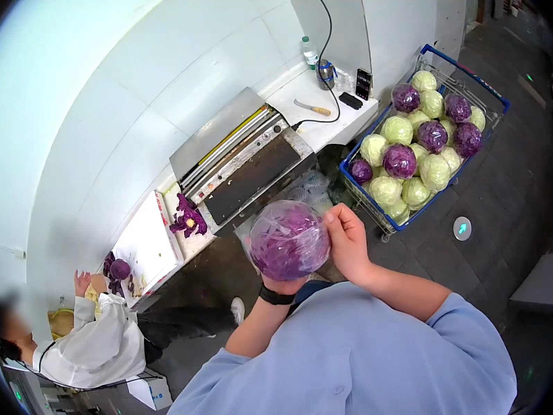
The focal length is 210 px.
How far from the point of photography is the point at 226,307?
1580 millimetres

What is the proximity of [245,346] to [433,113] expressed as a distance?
98.6 cm

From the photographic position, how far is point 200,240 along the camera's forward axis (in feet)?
3.00

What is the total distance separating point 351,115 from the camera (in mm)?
803

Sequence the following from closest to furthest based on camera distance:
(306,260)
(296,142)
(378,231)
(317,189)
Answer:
(306,260) < (296,142) < (317,189) < (378,231)

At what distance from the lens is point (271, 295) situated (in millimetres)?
373

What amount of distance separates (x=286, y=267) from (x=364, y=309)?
155mm

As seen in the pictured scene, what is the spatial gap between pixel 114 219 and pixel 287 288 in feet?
3.77

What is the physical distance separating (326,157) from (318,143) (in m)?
0.67

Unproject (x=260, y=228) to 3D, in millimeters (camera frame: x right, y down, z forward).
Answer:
(-22, 28, 289)

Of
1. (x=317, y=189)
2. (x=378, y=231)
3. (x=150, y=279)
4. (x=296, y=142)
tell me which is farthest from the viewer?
(x=378, y=231)

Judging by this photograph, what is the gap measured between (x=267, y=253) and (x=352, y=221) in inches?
5.30

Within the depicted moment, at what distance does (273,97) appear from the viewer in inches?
37.82

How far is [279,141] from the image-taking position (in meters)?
0.76

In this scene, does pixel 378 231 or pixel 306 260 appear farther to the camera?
pixel 378 231

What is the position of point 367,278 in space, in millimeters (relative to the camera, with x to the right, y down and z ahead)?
(144, 112, 301)

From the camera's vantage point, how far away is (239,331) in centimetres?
38.0

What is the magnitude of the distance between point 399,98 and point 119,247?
1.73 m

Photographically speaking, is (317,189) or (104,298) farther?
(317,189)

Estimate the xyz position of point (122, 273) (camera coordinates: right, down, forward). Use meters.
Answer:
(-0.886, 0.388, 0.945)

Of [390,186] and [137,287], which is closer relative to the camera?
[390,186]

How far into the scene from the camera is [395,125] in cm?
66.5

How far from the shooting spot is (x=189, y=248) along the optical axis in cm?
93.1
